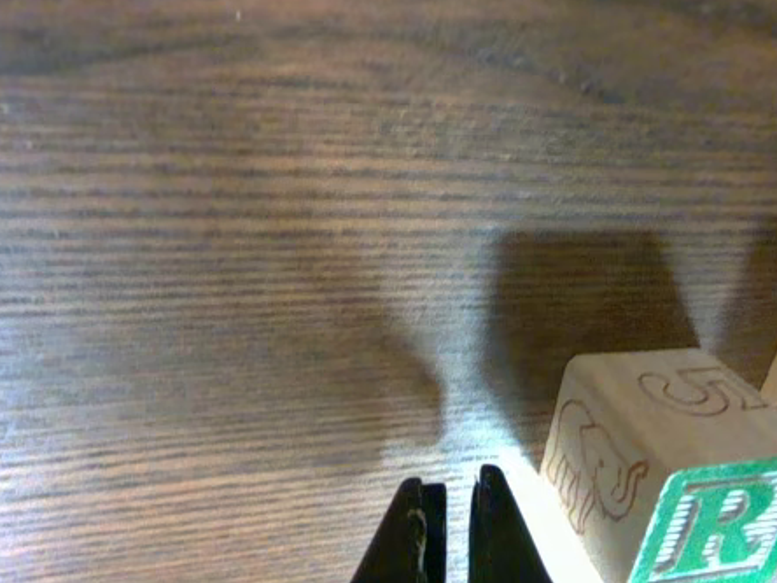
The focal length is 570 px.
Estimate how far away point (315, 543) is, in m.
0.109
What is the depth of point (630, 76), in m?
0.083
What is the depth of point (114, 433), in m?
0.088
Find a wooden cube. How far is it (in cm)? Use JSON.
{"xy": [683, 470], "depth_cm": 7.8}
